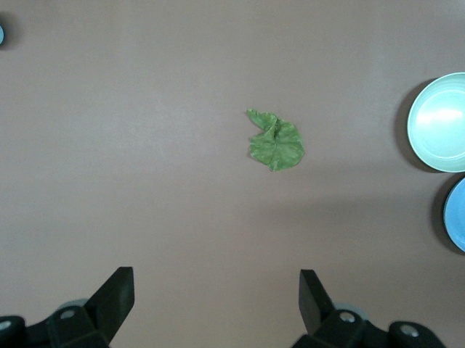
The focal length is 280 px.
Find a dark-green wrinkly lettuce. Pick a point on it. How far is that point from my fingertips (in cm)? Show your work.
Where the fingertips would meet: pixel (217, 283), depth ≈ 16.4 cm
Dark-green wrinkly lettuce: pixel (276, 141), depth ≈ 59.6 cm
Forward = object depth − fingertip depth = 59.6 − 16.4 = 43.2 cm
Right of the fingertips ≈ 9.8 cm
Down from the fingertips ≈ -13.9 cm
Straight-line distance = √(forward² + right² + down²) = √(43.2² + 9.8² + (-13.9)²) = 46.4 cm
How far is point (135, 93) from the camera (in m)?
0.598
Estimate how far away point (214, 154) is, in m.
0.607
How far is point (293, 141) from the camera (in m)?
0.595
